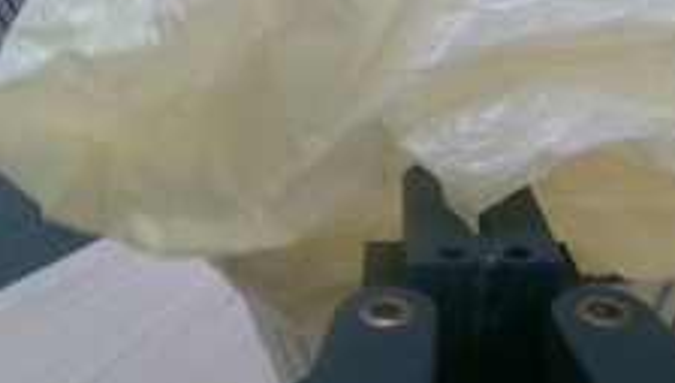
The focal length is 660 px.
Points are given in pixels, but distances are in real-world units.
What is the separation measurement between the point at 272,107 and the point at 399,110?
0.024m

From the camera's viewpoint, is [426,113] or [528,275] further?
[426,113]

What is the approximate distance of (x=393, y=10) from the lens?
11.7cm

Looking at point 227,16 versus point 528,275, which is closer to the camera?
point 528,275

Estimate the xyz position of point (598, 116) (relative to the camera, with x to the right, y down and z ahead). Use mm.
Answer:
(39, -11, 95)

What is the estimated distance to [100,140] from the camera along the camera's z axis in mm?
111

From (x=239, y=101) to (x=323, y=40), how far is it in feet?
0.060

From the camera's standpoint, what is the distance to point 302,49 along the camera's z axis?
0.116 meters

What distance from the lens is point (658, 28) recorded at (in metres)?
0.100

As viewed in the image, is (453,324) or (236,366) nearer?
(453,324)

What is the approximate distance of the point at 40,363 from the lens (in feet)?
1.421

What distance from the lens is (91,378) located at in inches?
16.65

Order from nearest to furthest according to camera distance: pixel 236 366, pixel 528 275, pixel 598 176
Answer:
pixel 528 275 < pixel 598 176 < pixel 236 366

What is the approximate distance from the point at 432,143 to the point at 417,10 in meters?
0.033

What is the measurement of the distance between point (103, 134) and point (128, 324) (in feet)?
1.203

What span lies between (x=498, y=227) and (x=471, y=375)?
0.019 meters

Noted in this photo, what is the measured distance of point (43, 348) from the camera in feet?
1.448

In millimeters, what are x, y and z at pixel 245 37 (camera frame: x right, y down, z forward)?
(-16, -27, 116)

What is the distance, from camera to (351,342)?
0.068m

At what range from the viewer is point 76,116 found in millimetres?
110

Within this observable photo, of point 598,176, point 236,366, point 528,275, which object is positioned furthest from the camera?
point 236,366

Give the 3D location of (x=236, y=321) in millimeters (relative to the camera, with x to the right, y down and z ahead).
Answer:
(-66, 85, 444)

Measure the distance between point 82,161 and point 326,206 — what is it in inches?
1.62
